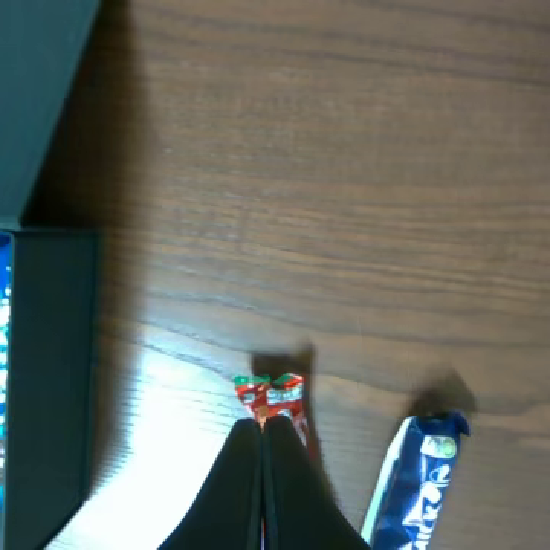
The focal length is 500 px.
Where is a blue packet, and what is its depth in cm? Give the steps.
Location: (423, 448)
Endpoints: (382, 468), (445, 491)
Size in the image = √((445 − 382)² + (491 − 468)²) = 67 px
Real size ≈ 3.6 cm
Depth = focal length × real size / size in the image = 500 × 3.6 / 67 = 26.9 cm
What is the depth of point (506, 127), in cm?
26.0
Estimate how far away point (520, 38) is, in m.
0.26
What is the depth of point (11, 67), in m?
0.26
